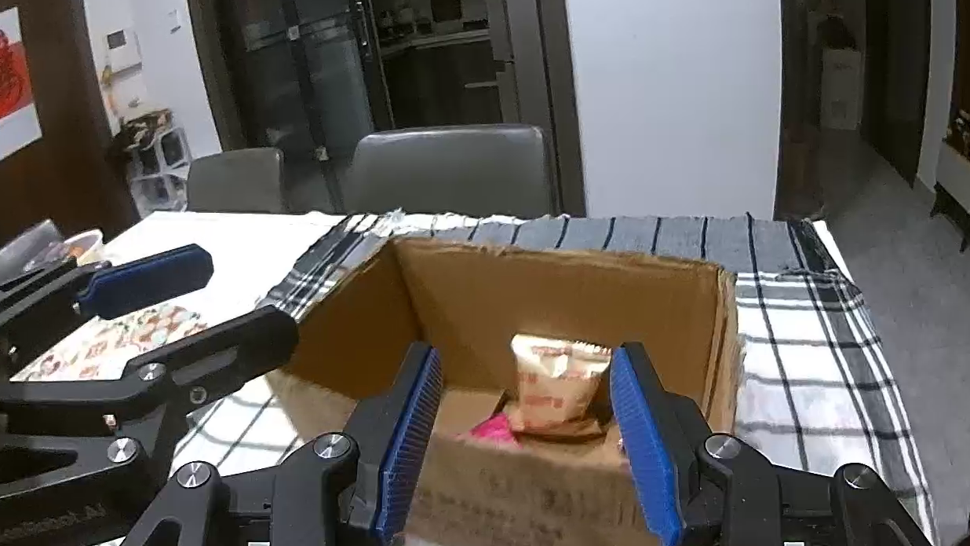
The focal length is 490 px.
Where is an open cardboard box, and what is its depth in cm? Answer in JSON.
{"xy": [567, 516], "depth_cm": 17.8}
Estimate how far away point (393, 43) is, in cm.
355.8
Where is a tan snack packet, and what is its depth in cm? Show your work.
Location: (559, 386)
Edges: (516, 385), (598, 391)
Span in the image = sqrt((598 - 516)^2 + (391 - 385)^2) = 82 px
True span: about 5.6 cm
Distance from the camera = focal length * true span / span in the image = 490 * 5.6 / 82 = 33.5 cm
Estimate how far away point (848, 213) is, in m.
1.926
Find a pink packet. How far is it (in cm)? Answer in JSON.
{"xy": [492, 426], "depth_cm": 33.4}
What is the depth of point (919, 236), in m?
1.660
